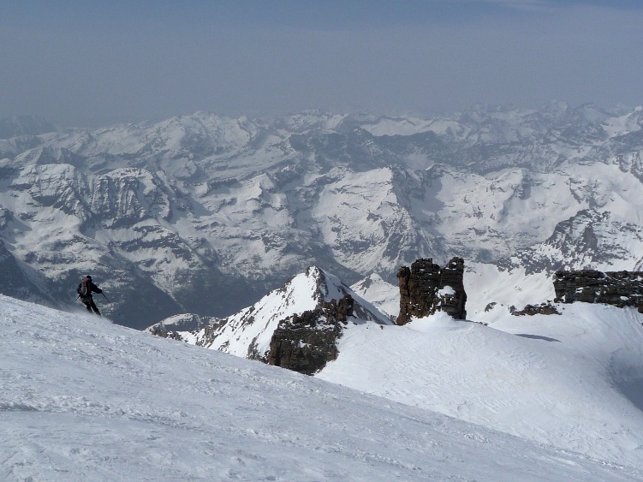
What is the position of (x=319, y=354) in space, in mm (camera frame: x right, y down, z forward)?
(-93, 6124, 40968)

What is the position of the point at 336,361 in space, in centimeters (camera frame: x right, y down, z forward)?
(76, 628, 3934)

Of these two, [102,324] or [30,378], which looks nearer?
[30,378]

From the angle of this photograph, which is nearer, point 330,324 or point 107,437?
point 107,437

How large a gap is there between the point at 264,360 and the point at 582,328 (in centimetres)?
1980

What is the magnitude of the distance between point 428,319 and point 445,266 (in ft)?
16.4

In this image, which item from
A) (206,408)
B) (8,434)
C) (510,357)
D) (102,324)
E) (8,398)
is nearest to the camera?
(8,434)

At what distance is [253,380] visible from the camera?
20.8 m

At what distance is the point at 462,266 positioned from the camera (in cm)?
4635

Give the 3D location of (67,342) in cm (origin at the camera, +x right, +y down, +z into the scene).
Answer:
(-679, 270, 2018)

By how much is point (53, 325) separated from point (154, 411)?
9.02 meters

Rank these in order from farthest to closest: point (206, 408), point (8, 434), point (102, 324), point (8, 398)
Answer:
point (102, 324)
point (206, 408)
point (8, 398)
point (8, 434)

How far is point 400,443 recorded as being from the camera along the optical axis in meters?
16.7

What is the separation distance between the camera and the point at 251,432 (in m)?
14.5

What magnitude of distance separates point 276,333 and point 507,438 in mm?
23583

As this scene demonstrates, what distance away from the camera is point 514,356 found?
36.7 m

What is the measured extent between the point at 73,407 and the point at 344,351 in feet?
89.3

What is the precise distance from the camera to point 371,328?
139 feet

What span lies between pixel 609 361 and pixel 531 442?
67.4 feet

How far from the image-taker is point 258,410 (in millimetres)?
16843

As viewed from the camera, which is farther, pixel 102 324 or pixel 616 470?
pixel 102 324

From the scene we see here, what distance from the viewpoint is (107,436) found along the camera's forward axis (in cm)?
1200

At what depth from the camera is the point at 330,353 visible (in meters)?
40.5
